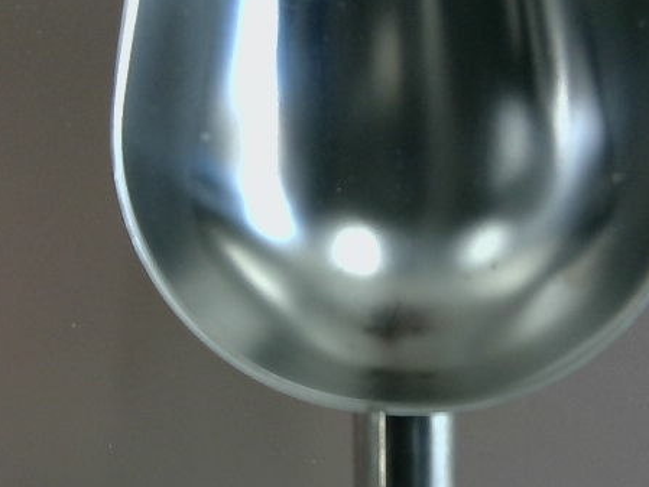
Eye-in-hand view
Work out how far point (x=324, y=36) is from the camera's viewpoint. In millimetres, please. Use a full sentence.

The distance from the camera to point (x=324, y=36) is 127 mm.

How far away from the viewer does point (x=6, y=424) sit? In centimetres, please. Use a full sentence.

The distance between the lens and point (x=6, y=424) is 34.3 cm.

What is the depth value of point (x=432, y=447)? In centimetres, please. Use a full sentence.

Relative to the camera, point (x=432, y=447) sits at a depth of 9.4 cm.

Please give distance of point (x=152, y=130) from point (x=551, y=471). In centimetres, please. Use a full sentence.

The segment joining point (x=152, y=130) and point (x=551, y=471) has a length of 29.7 cm.

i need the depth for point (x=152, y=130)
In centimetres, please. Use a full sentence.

Point (x=152, y=130) has a depth from the camera of 12.1 cm.

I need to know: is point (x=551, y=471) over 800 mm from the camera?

No.

